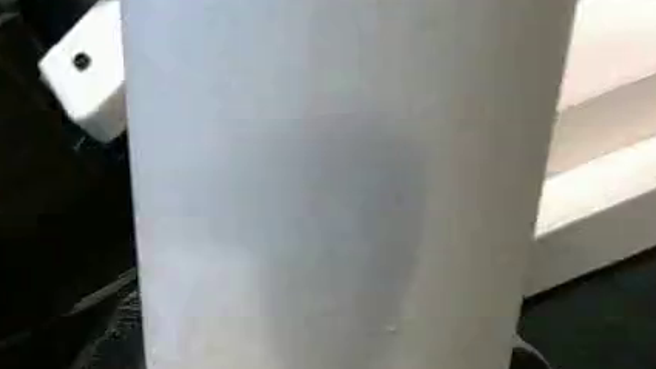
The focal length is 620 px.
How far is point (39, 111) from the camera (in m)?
0.383
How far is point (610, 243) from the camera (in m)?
0.213
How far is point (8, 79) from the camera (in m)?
0.421
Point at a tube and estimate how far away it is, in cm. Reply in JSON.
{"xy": [346, 252], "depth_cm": 5.4}
